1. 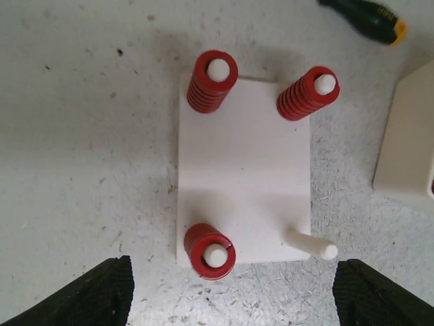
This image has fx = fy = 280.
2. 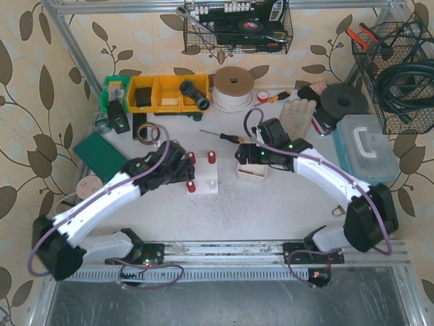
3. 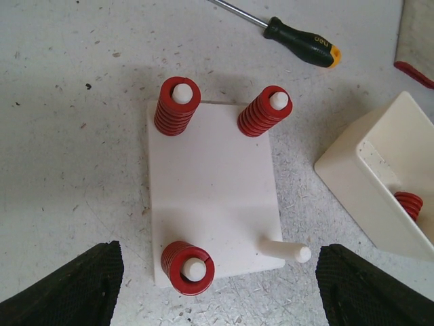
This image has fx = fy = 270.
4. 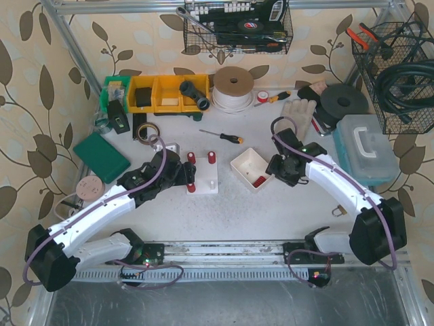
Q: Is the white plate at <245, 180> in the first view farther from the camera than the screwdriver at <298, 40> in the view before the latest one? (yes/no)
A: No
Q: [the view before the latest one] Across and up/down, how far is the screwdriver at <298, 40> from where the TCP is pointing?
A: 87 mm to the right, then 72 mm up
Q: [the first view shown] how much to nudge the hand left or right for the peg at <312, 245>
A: 55 mm to the right
